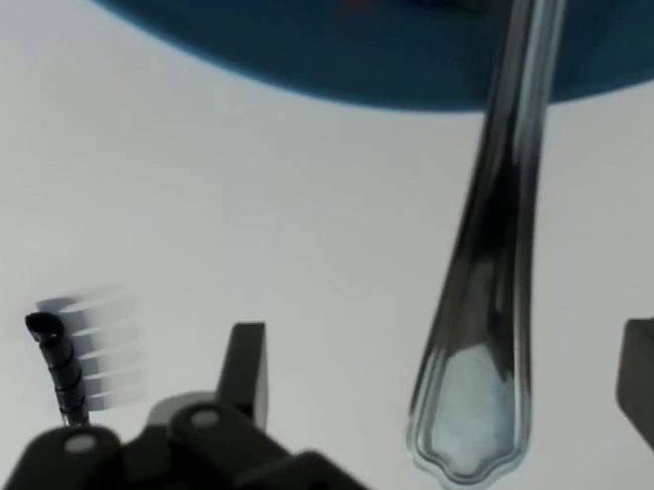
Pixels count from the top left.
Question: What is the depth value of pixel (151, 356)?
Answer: It's about 11.1in away.

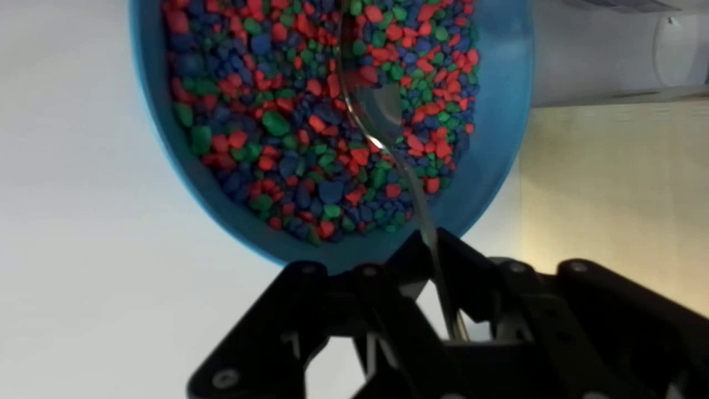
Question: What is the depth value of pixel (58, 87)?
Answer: It's about 6.3in away.

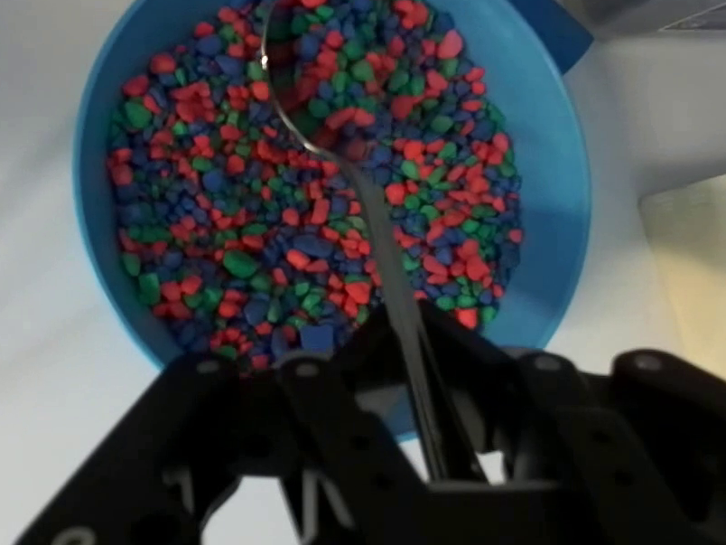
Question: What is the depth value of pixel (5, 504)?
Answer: It's about 9.1in away.

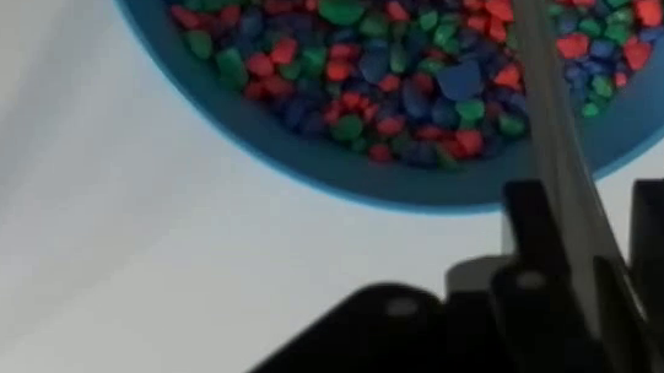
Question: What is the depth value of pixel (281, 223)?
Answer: It's about 11.3in away.

